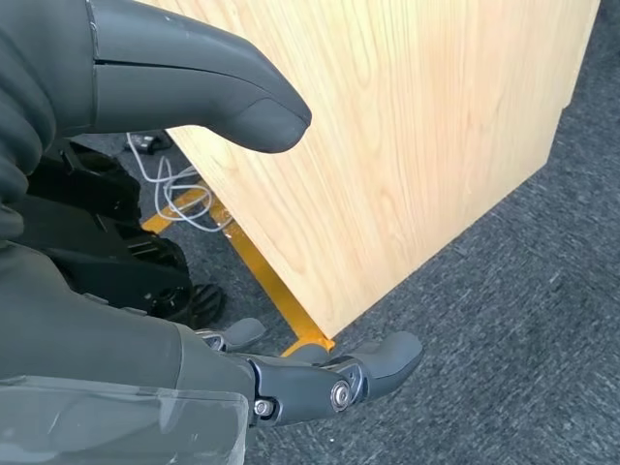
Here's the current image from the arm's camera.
the point at [368, 415] z-depth: 676 millimeters
dist the point at [449, 346] to the point at [403, 302]: 110 millimeters
the point at [256, 290] behind the point at [351, 200] (depth): 326 millimeters
farther item, the point at [414, 74] vs the point at [449, 346]: the point at [449, 346]
distance from camera to the point at [403, 302]: 759 millimeters
